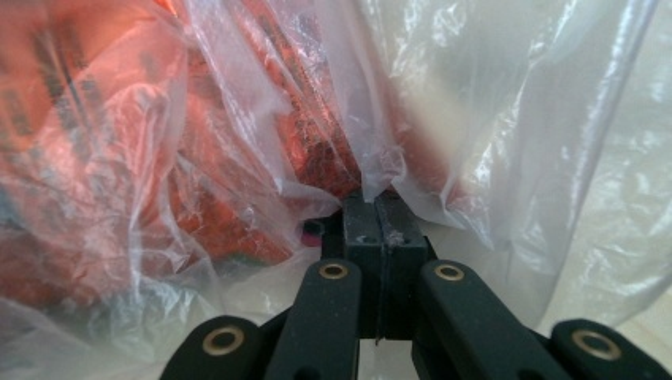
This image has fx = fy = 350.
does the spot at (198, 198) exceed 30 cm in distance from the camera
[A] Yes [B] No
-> B
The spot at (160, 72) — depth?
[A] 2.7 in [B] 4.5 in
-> B
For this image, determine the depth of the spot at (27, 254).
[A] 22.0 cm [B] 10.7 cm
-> B
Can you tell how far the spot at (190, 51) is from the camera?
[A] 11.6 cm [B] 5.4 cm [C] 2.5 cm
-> A
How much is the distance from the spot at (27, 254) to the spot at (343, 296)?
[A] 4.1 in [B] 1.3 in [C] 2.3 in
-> A
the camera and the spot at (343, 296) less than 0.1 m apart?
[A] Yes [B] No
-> A
